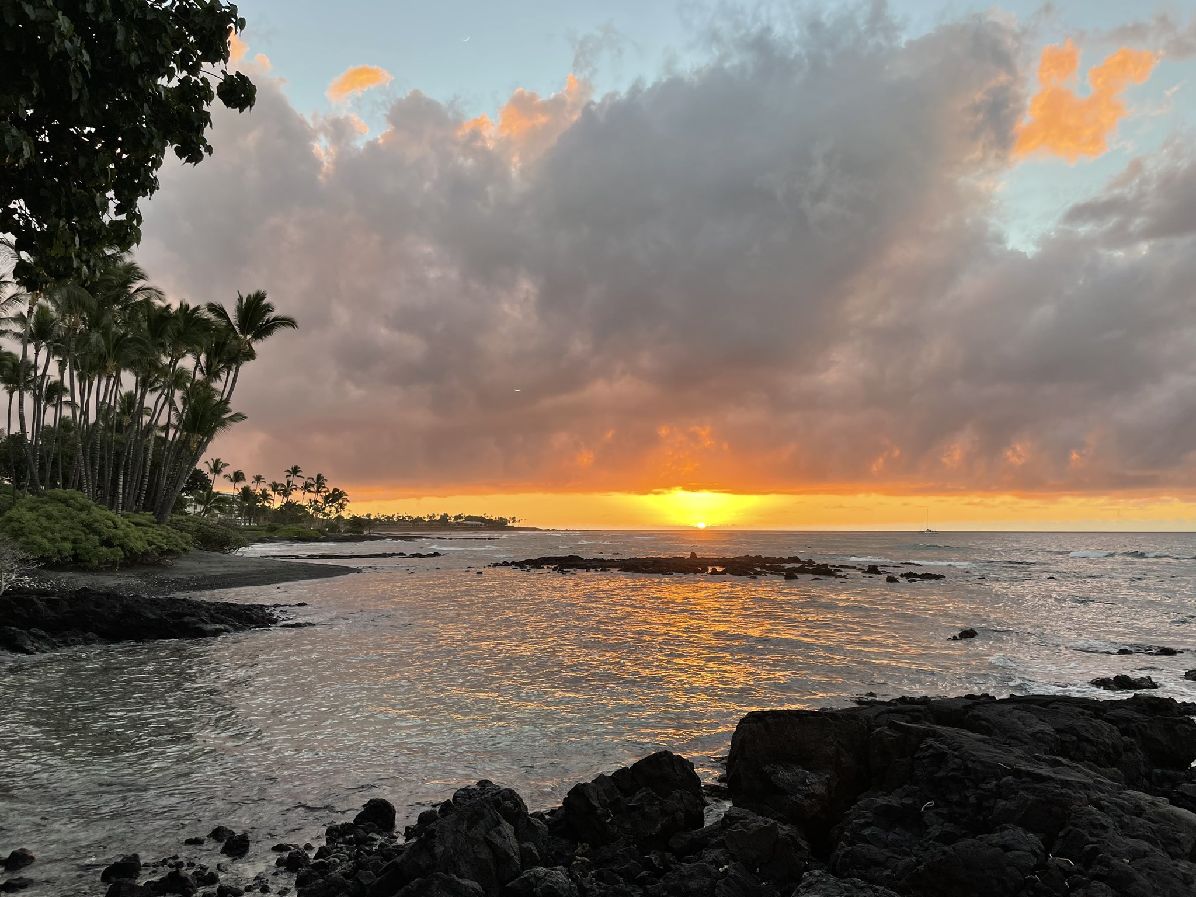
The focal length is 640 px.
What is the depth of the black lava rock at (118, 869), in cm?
543.4
